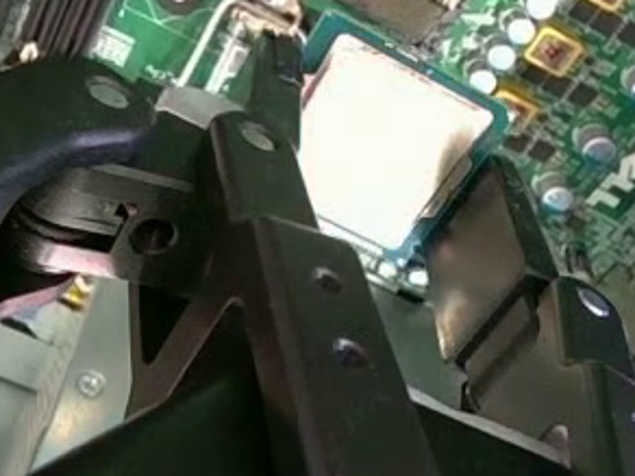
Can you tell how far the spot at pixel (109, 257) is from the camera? ~108 millimetres
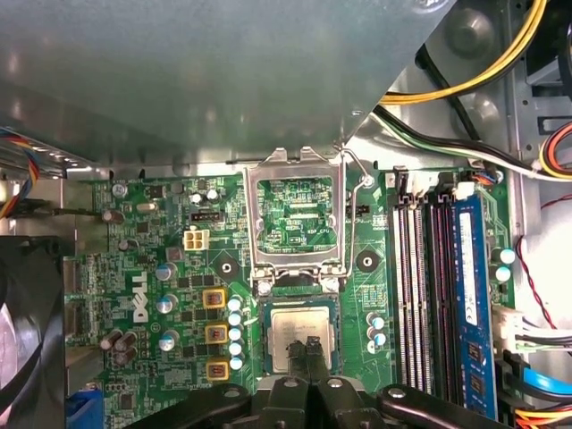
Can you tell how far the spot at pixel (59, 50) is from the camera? ~77 millimetres
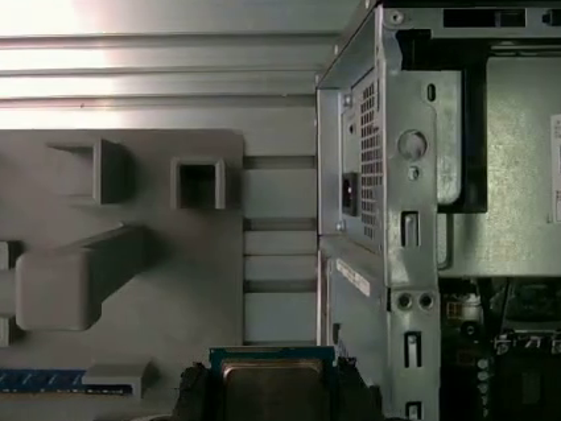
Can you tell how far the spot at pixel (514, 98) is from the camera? ~182 millimetres
